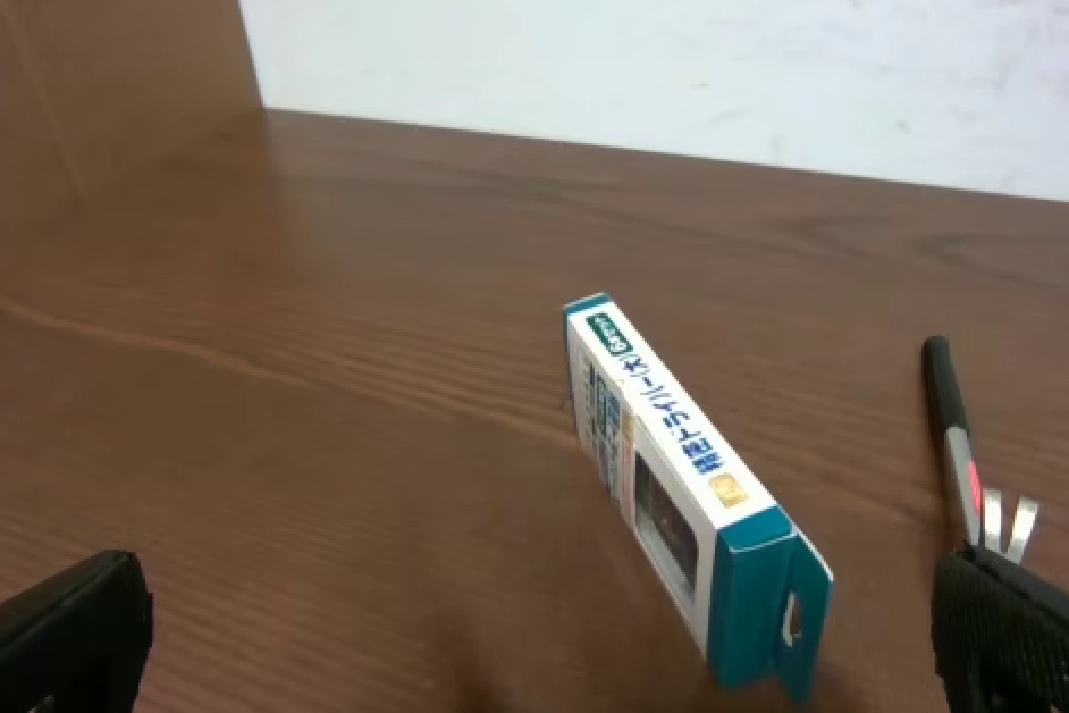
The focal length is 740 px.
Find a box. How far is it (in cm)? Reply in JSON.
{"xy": [736, 561], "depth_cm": 20.6}
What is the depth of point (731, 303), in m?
0.440
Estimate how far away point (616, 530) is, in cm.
30.5
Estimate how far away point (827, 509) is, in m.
0.312
